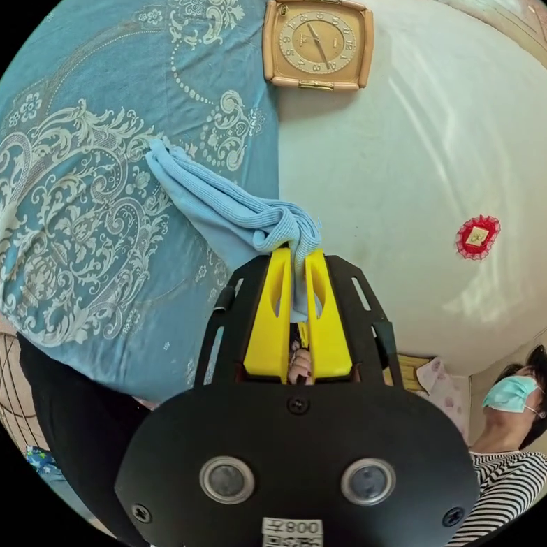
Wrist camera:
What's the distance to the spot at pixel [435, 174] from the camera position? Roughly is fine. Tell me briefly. It's 33 inches away.
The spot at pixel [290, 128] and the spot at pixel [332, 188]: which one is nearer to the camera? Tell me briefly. The spot at pixel [290, 128], by the look of it.
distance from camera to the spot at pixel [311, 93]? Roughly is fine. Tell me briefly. It's 32 inches away.
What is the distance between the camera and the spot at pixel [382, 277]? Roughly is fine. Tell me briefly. It's about 64 inches away.
